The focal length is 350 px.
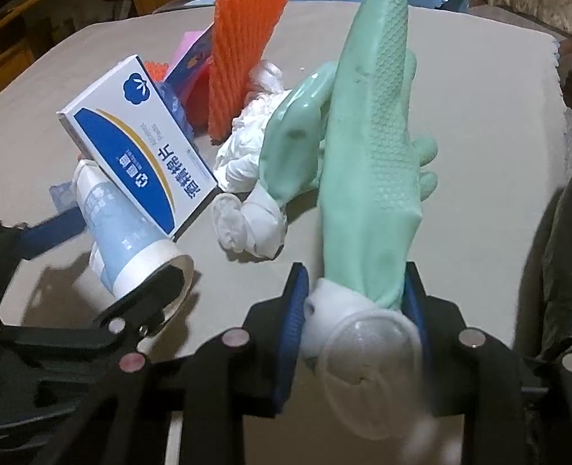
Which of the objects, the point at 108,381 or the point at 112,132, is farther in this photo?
the point at 112,132

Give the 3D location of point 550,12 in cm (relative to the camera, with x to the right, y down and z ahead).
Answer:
(146.8, -124.5, 125.7)

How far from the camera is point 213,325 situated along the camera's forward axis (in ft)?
0.606

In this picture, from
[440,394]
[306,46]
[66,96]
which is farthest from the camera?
[66,96]

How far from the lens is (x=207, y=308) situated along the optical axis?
191mm

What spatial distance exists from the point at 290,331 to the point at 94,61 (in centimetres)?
68.9

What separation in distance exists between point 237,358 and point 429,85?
0.950ft

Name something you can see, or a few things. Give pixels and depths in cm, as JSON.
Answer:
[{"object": "worktop", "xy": [494, 112], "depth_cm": 23.7}, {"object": "green rubber glove", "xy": [372, 135], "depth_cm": 10.0}]

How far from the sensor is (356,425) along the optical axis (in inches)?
3.47

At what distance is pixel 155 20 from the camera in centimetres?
61.4

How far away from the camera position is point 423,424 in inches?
5.13

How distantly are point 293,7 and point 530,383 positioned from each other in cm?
56.4

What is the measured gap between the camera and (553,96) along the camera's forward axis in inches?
9.85

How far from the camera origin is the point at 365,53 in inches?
3.87

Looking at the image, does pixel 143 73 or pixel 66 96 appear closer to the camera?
pixel 143 73

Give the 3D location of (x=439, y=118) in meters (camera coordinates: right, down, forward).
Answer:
(0.119, -0.089, 0.244)

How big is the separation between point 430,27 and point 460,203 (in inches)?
11.48

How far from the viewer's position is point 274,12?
8.06 inches
